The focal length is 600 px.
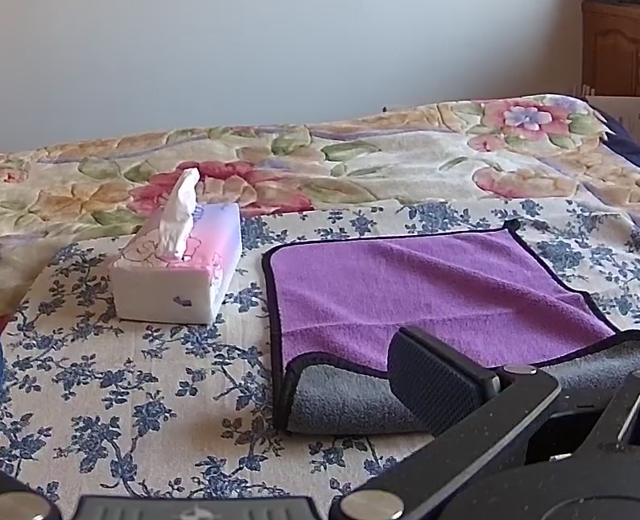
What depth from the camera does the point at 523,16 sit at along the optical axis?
1.802 meters

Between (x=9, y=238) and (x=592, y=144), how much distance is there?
97.7 centimetres

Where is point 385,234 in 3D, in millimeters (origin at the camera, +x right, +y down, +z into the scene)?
(74, -28, 679)

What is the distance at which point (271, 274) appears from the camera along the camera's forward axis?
0.579 m

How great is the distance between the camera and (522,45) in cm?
184.5

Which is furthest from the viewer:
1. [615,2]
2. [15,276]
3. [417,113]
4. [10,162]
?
[615,2]

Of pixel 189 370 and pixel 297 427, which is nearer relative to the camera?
pixel 297 427

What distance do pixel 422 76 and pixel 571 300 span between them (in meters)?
1.483

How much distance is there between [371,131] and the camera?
106.3 cm

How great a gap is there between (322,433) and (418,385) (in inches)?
10.30

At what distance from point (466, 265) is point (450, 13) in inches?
56.43

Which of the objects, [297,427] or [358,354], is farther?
[358,354]

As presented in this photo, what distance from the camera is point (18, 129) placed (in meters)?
1.704

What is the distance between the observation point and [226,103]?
178.2cm

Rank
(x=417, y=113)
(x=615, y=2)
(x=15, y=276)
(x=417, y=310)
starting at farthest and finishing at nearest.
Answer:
(x=615, y=2) → (x=417, y=113) → (x=15, y=276) → (x=417, y=310)

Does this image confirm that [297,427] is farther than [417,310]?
No

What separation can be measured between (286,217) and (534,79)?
153.1cm

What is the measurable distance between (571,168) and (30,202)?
858 mm

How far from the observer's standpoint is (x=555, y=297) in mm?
506

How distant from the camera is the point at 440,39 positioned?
1797mm

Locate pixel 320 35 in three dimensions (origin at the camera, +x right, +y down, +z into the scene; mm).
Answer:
(15, -674, 1737)

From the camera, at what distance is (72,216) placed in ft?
2.573

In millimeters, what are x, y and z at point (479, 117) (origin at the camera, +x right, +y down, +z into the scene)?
(316, -266, 1115)
